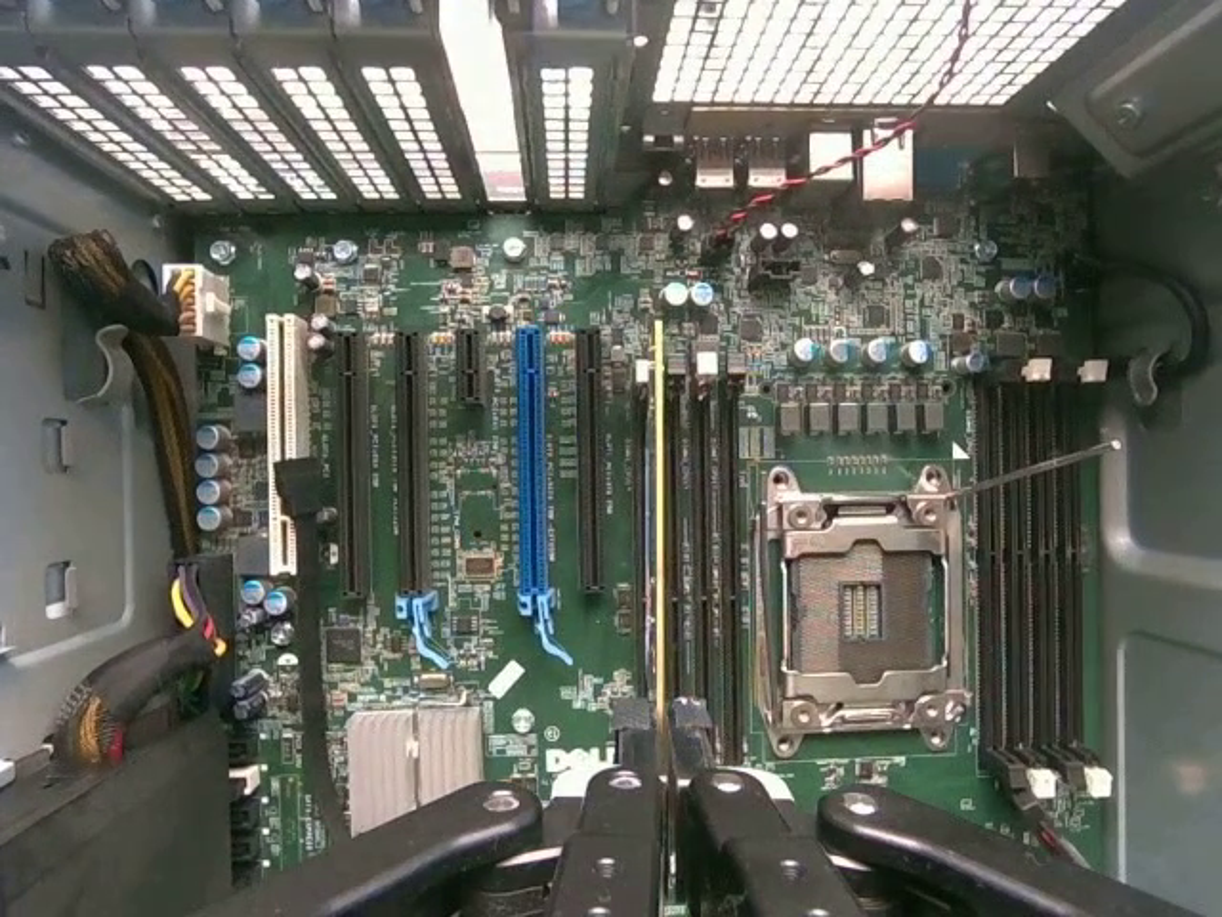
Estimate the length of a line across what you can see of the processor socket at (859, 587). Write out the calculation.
Real size ≈ 8.5 cm
Edge pixels: (856, 494), (865, 731)
Apparent size = √((865 − 856)² + (731 − 494)²) = 237 px
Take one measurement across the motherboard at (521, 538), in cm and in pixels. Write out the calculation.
Real size ≈ 31.9 cm
Edge pixels: (211, 547), (1095, 522)
Apparent size = √((1095 − 211)² + (547 − 522)²) = 884 px
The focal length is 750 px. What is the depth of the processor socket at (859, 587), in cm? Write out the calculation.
Depth = focal length × real size ÷ apparent size = 750 × 8.5 ÷ 237 = 26.9 cm
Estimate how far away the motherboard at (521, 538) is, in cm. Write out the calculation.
Depth = focal length × real size ÷ apparent size = 750 × 31.9 ÷ 884 = 27.1 cm
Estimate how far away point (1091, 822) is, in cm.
27.7
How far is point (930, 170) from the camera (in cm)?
26.9
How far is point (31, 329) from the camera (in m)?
0.192
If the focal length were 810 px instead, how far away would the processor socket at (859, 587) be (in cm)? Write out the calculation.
Depth = focal length × real size ÷ apparent size = 810 × 8.5 ÷ 237 = 29.1 cm
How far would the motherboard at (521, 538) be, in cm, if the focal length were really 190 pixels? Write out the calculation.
Depth = focal length × real size ÷ apparent size = 190 × 31.9 ÷ 884 = 6.9 cm
